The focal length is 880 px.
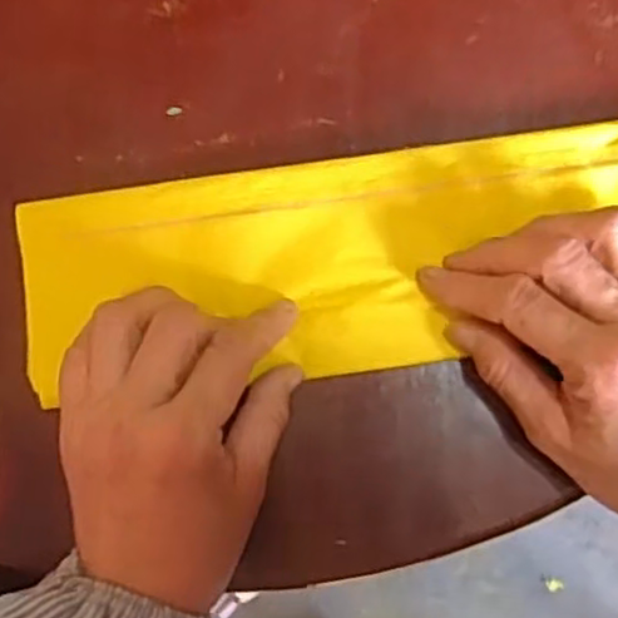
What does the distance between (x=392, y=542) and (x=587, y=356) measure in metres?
0.125

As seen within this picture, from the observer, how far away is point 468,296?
377 millimetres

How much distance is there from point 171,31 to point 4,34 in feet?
0.263

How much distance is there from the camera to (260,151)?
42.3 cm

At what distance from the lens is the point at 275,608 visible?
0.881 meters

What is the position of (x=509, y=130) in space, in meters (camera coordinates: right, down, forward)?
(0.094, -0.083, 0.423)

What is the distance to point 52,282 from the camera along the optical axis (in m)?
0.410

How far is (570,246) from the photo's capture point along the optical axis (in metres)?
0.361

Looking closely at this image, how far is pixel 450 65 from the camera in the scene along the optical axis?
0.423 meters

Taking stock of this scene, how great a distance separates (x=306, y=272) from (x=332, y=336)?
0.032 m

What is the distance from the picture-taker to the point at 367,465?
40.8 cm

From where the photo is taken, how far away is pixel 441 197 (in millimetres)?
406

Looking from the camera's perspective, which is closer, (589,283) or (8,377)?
(589,283)

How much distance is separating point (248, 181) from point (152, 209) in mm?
46

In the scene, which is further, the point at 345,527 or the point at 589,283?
the point at 345,527

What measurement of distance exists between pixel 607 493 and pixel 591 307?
78mm

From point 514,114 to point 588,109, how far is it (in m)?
0.035

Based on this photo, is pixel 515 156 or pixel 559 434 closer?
pixel 559 434

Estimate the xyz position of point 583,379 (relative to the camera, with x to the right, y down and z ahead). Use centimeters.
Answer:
(10.9, 2.8, 35.2)

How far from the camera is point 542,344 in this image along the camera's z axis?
35.7cm

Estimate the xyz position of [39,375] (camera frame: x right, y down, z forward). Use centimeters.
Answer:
(-12.6, 3.1, 40.8)
